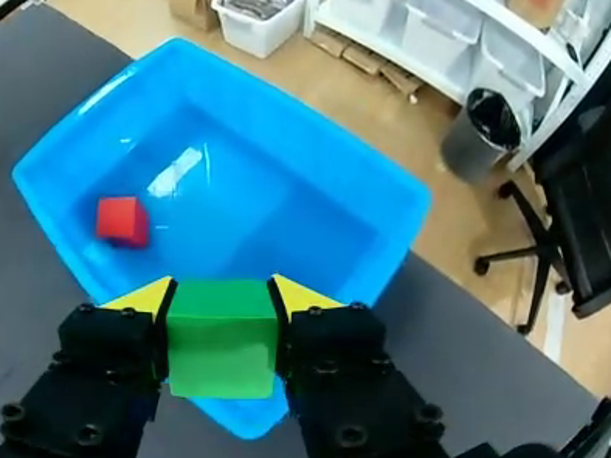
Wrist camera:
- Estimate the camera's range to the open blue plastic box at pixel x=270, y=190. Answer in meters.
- 0.250m
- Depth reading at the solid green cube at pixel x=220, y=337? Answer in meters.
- 0.091m
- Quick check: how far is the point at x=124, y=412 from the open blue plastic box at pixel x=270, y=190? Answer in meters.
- 0.210m
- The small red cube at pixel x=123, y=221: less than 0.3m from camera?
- yes
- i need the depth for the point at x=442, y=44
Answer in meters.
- 1.002m
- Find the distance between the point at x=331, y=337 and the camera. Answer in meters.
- 0.083m
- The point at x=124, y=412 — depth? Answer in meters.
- 0.053m
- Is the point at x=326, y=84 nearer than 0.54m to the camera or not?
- no
